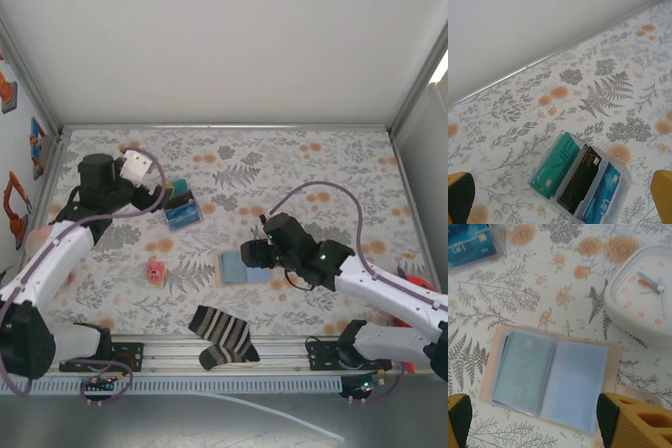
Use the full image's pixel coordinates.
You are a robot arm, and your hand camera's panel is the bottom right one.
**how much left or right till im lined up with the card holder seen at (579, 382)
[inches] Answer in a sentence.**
The lateral offset of the card holder seen at (579, 382) from the gripper fingertips is 2.1 in right.

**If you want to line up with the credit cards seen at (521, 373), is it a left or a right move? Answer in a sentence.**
To reach the credit cards seen at (521, 373), the hand has to go left.

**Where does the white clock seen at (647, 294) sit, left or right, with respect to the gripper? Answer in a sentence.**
To bring the tool in line with the white clock seen at (647, 294), nudge it right.

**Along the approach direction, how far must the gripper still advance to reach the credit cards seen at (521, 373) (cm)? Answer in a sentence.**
The gripper's remaining advance to be level with the credit cards seen at (521, 373) is 11.4 cm.

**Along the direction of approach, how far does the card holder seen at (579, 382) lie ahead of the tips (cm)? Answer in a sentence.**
The remaining forward travel before the fingers are even with the card holder seen at (579, 382) is 9.6 cm.

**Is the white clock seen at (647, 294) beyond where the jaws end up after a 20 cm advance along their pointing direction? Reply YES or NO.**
NO

